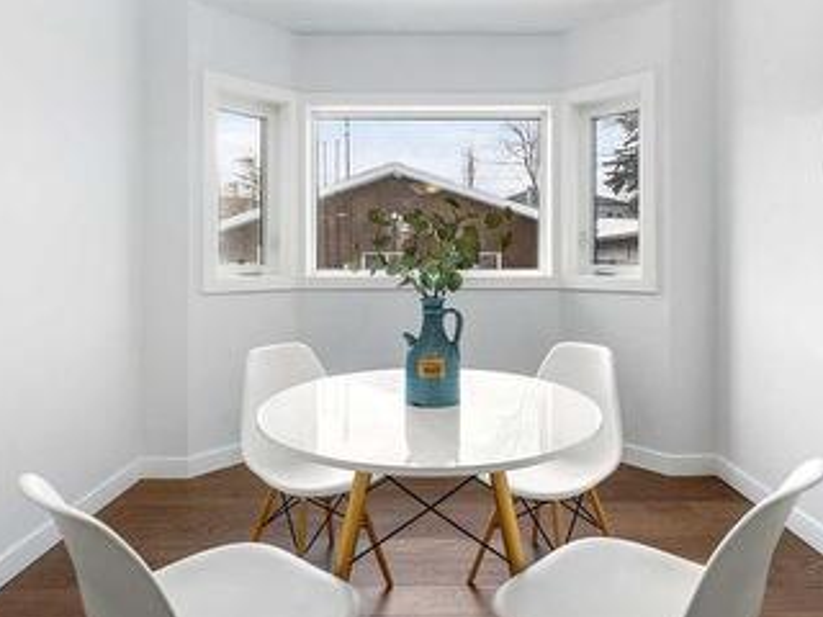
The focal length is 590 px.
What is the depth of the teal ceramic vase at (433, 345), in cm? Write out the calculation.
Opposite edges: (433, 296), (433, 408)
Real span ≈ 31.1 cm
Span in pixels = 408 - 296 = 112 px
Distance from the camera = focal length × real span / span in pixels = 590 × 31.1 / 112 = 163.8 cm
